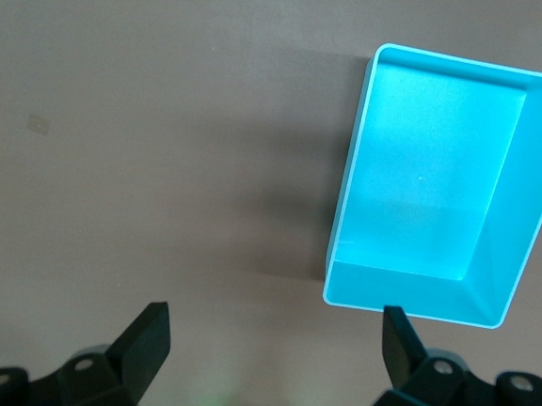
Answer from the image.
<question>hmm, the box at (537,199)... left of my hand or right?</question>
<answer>That's right.</answer>
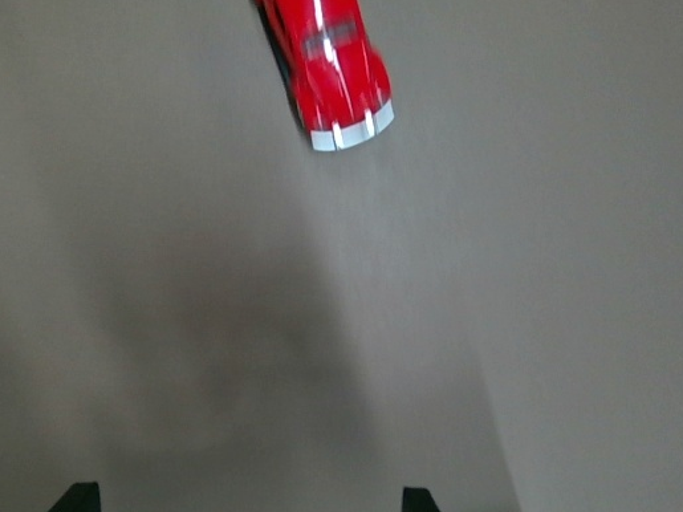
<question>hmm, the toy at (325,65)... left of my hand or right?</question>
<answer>That's right.</answer>
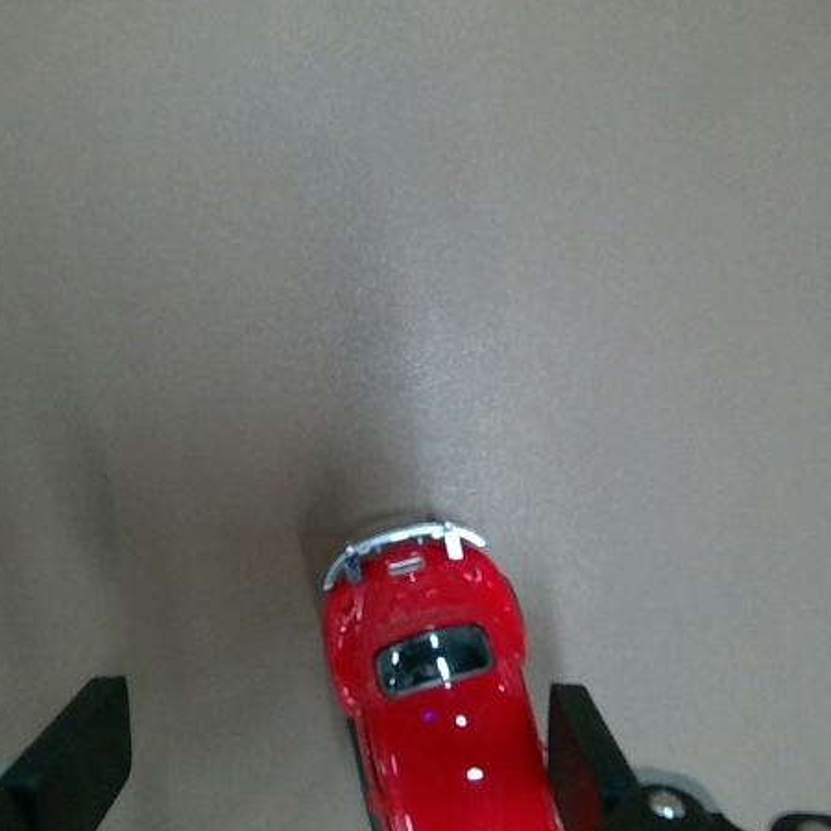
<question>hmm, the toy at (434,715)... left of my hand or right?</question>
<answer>That's right.</answer>
